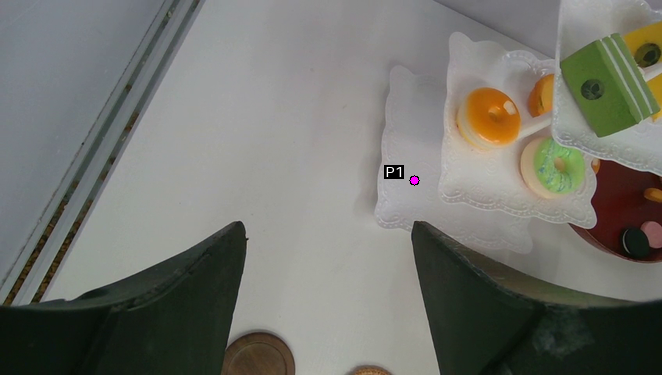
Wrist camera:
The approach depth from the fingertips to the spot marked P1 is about 0.235m.
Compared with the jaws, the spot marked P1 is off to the right.
